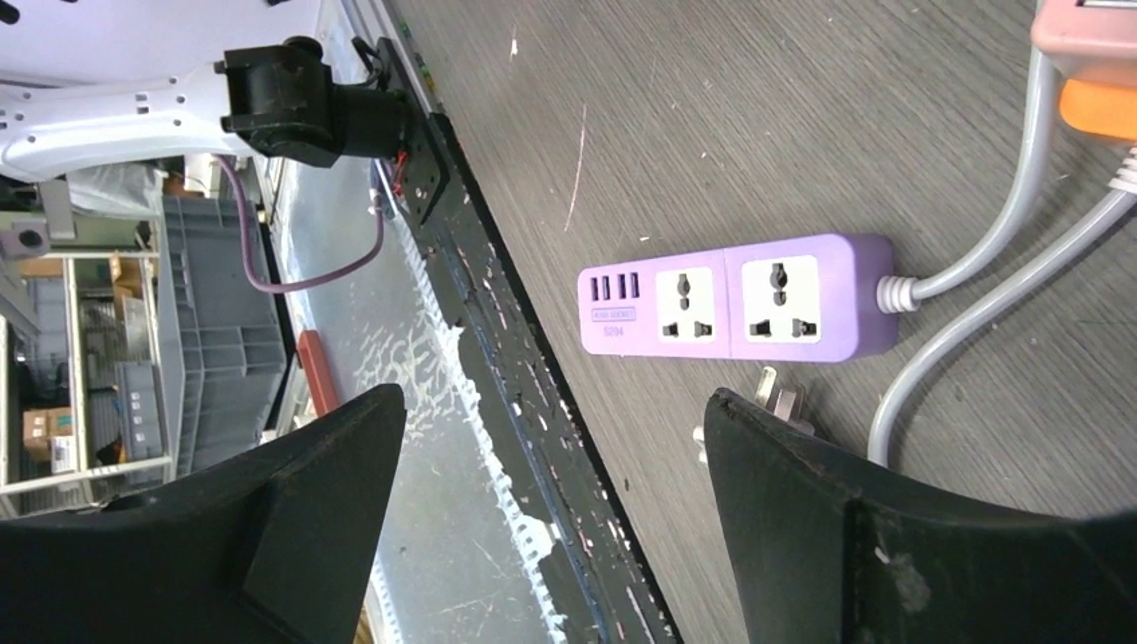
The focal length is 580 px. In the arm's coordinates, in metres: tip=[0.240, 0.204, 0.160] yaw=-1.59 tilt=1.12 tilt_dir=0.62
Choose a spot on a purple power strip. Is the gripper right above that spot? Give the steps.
Purple power strip: at (771, 301)
Spot straight below the gripper: (793, 361)
Offset right in the image ≈ -0.010 m
Offset up in the image ≈ 0.024 m
Image right, in the arm's axes = (cos(yaw), sin(yaw)) = (cos(-1.59), sin(-1.59)) = (-0.019, -1.000)
Image up, in the arm's axes = (-sin(yaw), cos(yaw)) = (1.000, -0.019)
Move = offset right · image right + offset up · image up = -0.010 · (-0.019, -1.000) + 0.024 · (1.000, -0.019) = (0.024, 0.010) m
Goal = tip + move = (0.240, 0.204) + (0.024, 0.010) = (0.264, 0.214) m
Length of the move = √(0.024² + 0.010²) = 0.026 m
Lined up (within 0.02 m)? 0.026 ≥ 0.02, so no
